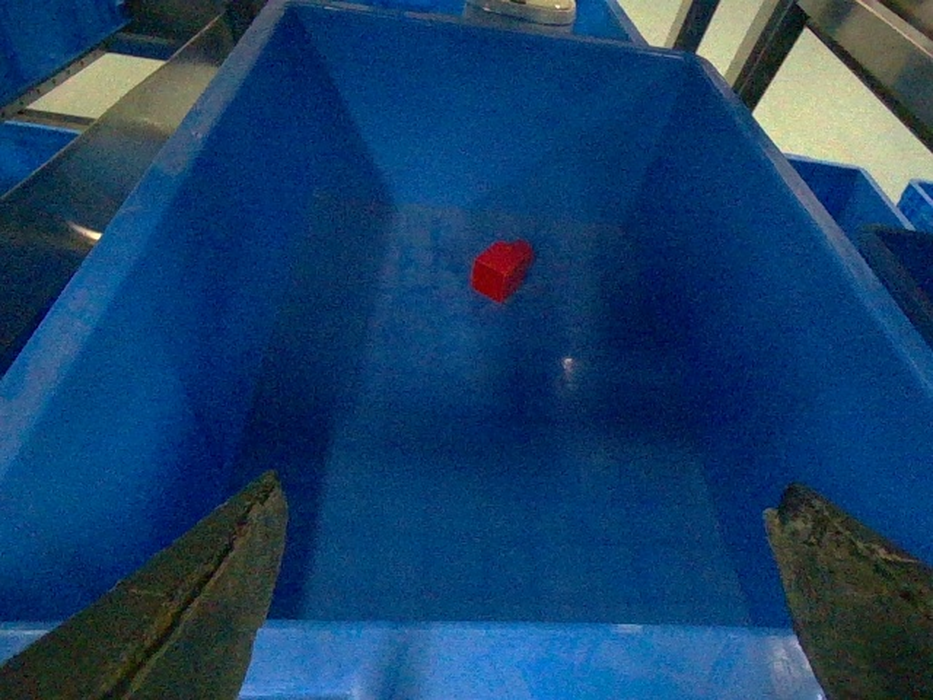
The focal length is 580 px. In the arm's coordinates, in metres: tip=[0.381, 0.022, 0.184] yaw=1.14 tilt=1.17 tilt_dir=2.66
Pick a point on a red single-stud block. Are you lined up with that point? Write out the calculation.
Red single-stud block: pixel (500, 269)
Where the gripper would land if lowered vertically: (433, 688)
Offset right in the picture ≈ 0.036 m
Offset up in the picture ≈ 0.306 m
Picture right, in the arm's axes = (cos(yaw), sin(yaw)) = (cos(1.14), sin(1.14)) = (0.418, 0.909)
Picture up, in the arm's axes = (-sin(yaw), cos(yaw)) = (-0.909, 0.418)
Move = offset right * picture right + offset up * picture up = 0.036 * (0.418, 0.909) + 0.306 * (-0.909, 0.418) = (-0.263, 0.161) m
New position = tip + move = (0.381, 0.022) + (-0.263, 0.161) = (0.118, 0.183) m
Distance to move = sqrt((-0.263)^2 + 0.161^2) = 0.308 m
Lined up (within 0.02 m)? 0.308 >= 0.02, so no
